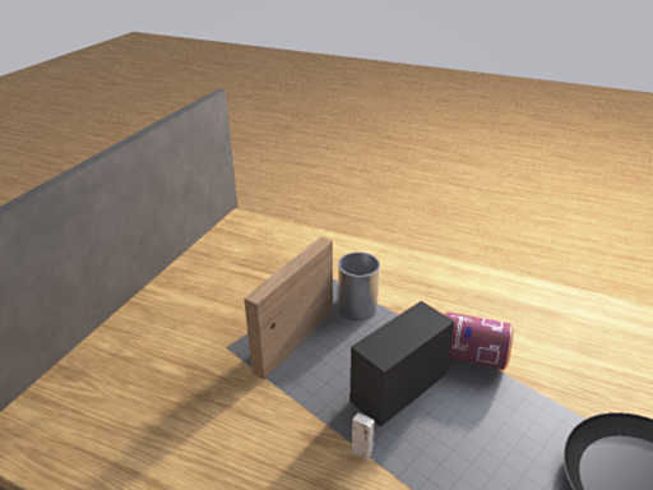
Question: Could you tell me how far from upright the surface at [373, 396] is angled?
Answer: Around 0 deg.

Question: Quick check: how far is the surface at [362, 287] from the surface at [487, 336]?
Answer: Around 21.9 cm.

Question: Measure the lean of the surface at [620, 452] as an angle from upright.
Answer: Around 90 deg.

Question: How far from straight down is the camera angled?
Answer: Around 56 deg.

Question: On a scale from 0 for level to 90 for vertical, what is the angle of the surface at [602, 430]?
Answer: Around 31 deg.

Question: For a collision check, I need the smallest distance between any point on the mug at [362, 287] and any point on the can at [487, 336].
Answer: Around 12.2 cm.

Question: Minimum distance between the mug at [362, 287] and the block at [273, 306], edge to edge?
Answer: Around 1.0 cm.

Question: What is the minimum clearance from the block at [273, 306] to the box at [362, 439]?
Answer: Around 18.5 cm.

